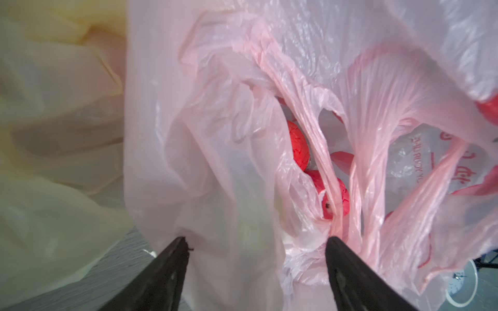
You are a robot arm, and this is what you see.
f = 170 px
- What move do the gripper fingers need, in their own frame, to reach the plastic bag seen at (358, 81), in inches? Round it. Use a full sentence.
- From the current fingertip position, the plastic bag seen at (358, 81) is reached by moving 3 inches to the right, 3 inches up and 2 inches forward.
